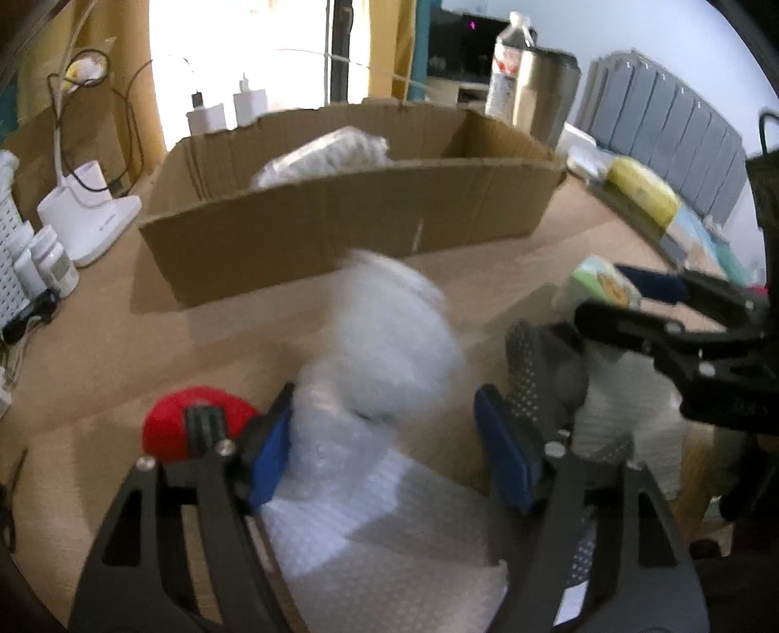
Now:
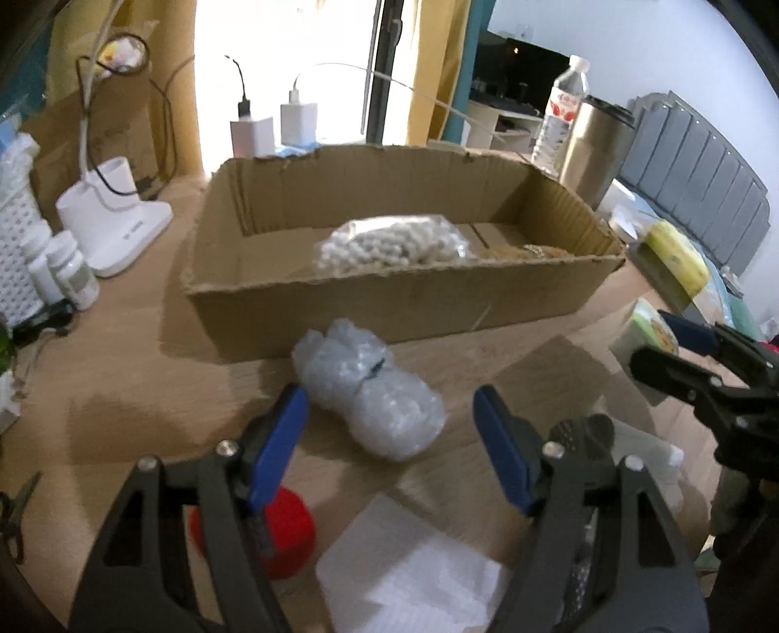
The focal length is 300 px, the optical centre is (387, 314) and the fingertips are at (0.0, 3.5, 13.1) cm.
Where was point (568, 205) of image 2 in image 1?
[508, 136]
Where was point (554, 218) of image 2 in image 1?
[497, 150]
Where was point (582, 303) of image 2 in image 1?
[534, 224]
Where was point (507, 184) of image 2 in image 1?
[446, 128]
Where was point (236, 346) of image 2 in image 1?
[188, 285]
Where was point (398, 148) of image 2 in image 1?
[333, 107]
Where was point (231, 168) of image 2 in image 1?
[185, 144]
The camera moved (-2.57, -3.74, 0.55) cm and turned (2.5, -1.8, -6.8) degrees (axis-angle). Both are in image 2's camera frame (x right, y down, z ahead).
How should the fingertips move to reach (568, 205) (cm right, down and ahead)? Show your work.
In image 1: (508, 136)
Lens distortion: too large to triangulate
Depth ≈ 20.4 cm
Right of the camera ≈ 15.1 cm
Down from the camera ≈ -9.1 cm
From the fingertips = (right, down, depth) - fingertips = (15.1, -9.1, 20.4) - (0.0, 3.5, 13.1) = (15.1, -12.6, 7.3) cm
Is that point where the fingertips would close? no
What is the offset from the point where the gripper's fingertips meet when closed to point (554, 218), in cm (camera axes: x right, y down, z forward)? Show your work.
In image 1: (497, 150)
Lens distortion: too large to triangulate
Depth ≈ 22.2 cm
Right of the camera ≈ 14.6 cm
Down from the camera ≈ -8.4 cm
From the fingertips = (right, down, depth) - fingertips = (14.6, -8.4, 22.2) - (0.0, 3.5, 13.1) = (14.6, -11.9, 9.1) cm
Is that point where the fingertips would close? no
